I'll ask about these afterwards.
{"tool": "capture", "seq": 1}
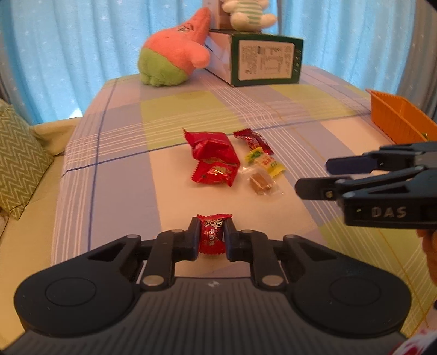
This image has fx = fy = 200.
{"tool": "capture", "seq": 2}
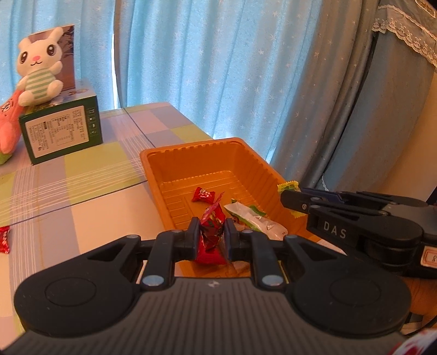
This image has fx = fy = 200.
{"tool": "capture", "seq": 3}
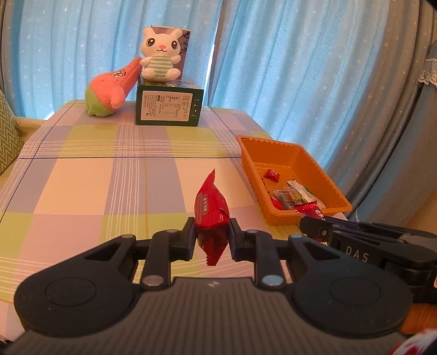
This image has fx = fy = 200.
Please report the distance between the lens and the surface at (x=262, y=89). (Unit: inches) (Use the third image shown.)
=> 35.7 in.
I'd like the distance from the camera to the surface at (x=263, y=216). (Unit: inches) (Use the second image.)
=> 12.7 in.
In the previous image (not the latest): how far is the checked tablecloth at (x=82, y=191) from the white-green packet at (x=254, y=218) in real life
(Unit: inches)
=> 12.4 in.
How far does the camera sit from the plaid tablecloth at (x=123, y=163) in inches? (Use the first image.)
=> 9.8 in.
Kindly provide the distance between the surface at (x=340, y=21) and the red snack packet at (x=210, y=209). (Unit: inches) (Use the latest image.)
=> 44.5 in.
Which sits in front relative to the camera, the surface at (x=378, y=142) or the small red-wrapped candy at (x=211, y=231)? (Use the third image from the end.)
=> The small red-wrapped candy at (x=211, y=231).
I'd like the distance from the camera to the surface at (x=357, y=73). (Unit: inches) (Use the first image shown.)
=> 29.3 in.
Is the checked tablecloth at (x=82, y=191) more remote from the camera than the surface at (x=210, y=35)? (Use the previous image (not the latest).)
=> No.
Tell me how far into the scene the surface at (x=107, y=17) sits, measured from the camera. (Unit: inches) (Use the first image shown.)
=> 20.8 in.
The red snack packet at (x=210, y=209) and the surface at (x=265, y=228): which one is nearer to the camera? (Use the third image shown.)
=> The red snack packet at (x=210, y=209).
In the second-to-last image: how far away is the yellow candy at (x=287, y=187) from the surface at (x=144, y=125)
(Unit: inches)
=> 18.7 in.
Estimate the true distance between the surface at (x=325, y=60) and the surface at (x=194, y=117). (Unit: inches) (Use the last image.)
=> 29.5 in.
